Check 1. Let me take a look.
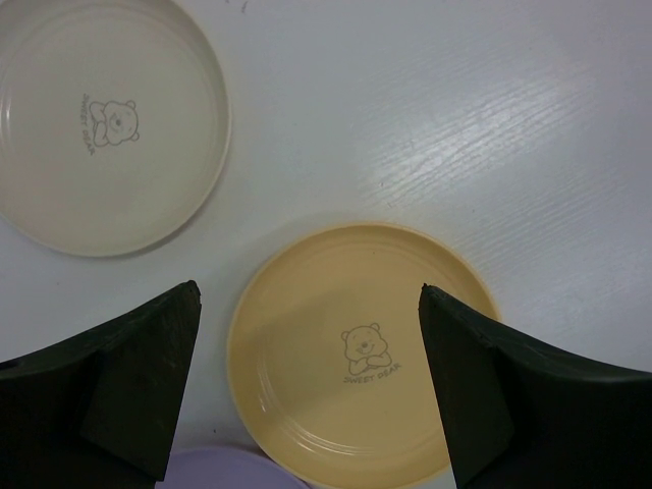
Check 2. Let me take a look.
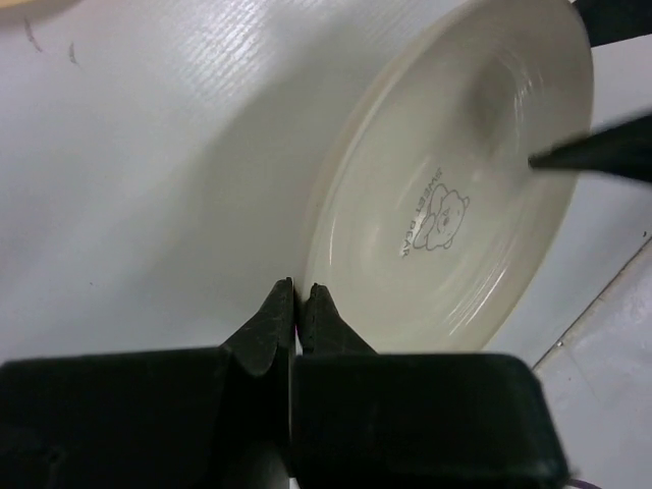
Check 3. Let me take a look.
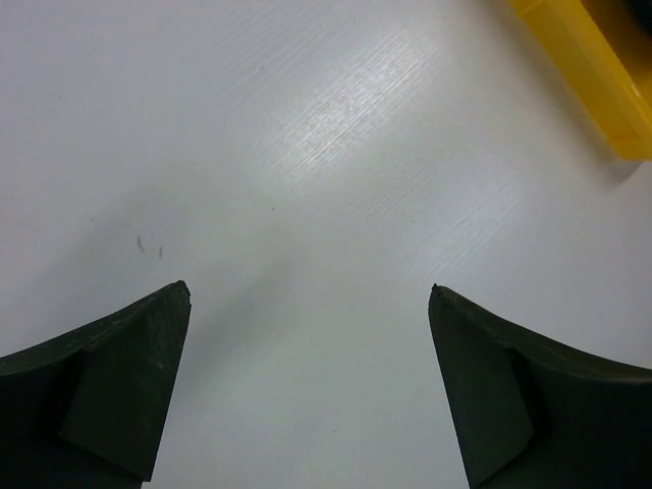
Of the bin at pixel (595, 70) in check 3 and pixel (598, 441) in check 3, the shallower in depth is pixel (598, 441) in check 3.
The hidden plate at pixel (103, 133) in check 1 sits 29.7 centimetres from the camera.
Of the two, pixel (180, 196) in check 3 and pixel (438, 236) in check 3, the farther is pixel (438, 236) in check 3.
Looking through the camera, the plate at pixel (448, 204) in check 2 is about 20.2 centimetres away.
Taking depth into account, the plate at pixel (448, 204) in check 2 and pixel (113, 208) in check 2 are 18.1 centimetres apart.
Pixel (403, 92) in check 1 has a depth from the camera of 29.4 centimetres.
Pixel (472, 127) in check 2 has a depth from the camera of 18.9 centimetres.
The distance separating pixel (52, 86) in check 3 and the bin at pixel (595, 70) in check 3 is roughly 41.8 centimetres.
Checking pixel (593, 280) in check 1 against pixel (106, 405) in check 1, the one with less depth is pixel (106, 405) in check 1.
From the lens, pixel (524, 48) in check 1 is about 29.0 centimetres away.
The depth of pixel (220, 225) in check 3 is 32.2 centimetres.
